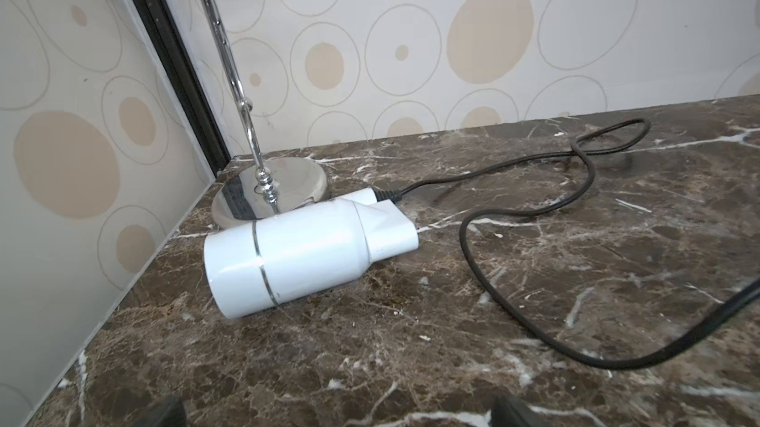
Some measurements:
(1) Could a parallel gripper set to 3 centimetres close around the white blow dryer? (Y/N)
Solution: N
(2) How far is the white blow dryer from where the picture was taken? Give it in cm. No need to be exact. Say it as you would aloud.
Solution: twenty-two centimetres
(3) How big is the white blow dryer along its longest side? Give it in cm. No need to be exact. Say it as you would aloud.
Solution: fifteen centimetres
